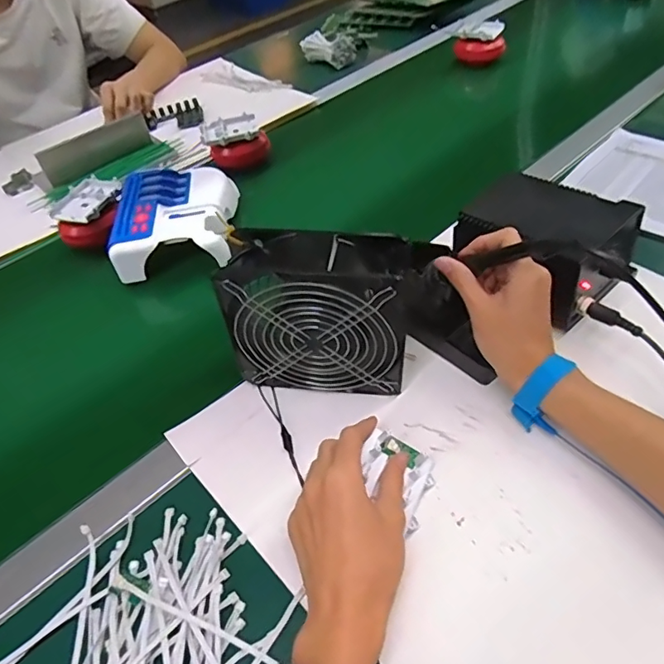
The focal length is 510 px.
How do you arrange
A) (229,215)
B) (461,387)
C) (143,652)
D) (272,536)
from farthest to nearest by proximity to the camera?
(229,215) > (461,387) > (272,536) > (143,652)

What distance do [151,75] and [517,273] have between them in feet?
3.06

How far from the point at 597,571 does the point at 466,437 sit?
0.13m

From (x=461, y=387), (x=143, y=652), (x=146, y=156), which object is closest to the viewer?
(x=143, y=652)

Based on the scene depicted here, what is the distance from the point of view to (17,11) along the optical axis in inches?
37.81

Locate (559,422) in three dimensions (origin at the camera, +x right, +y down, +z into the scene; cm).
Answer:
(18.2, 7.3, 41.1)

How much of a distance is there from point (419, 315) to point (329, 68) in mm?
707

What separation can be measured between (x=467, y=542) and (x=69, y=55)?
1.17 m

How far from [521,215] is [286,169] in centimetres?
47.6

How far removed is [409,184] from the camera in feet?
3.36

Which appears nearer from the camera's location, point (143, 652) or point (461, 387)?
point (143, 652)

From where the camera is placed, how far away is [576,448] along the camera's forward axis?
1.360ft

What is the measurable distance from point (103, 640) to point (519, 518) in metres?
0.31

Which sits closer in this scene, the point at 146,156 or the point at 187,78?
the point at 146,156

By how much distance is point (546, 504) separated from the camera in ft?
1.30

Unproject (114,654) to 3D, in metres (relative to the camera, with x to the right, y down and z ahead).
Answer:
(-0.148, 0.219, 0.349)

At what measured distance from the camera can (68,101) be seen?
107.2cm

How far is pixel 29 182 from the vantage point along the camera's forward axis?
0.80m

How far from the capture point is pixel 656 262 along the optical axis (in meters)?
0.54

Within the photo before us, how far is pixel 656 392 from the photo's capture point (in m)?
0.46

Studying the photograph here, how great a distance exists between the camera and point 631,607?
1.124 feet

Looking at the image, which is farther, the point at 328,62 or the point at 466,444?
the point at 328,62

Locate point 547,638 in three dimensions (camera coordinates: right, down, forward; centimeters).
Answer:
(14.2, 20.3, 33.9)
